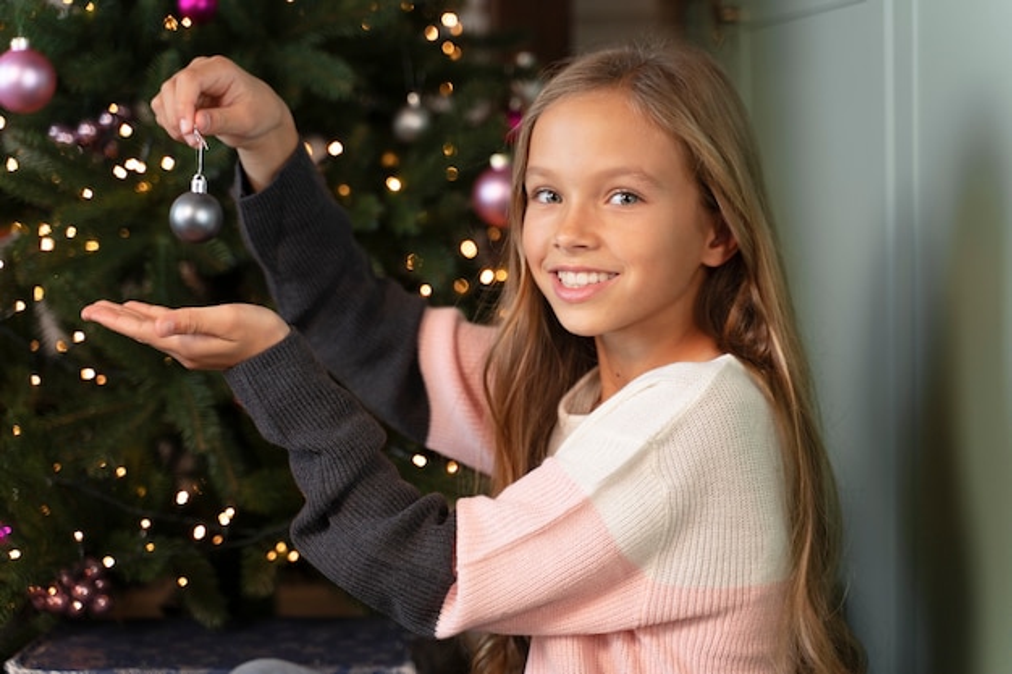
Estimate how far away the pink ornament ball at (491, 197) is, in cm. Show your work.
Edge pixels: (491, 167), (491, 226)
Real size ~ 5.2 cm
Size in pixels = 226 - 167 = 59 px
Focal length ~ 2250 px
Depth = focal length * real size / size in pixels = 2250 * 5.2 / 59 = 198.3 cm
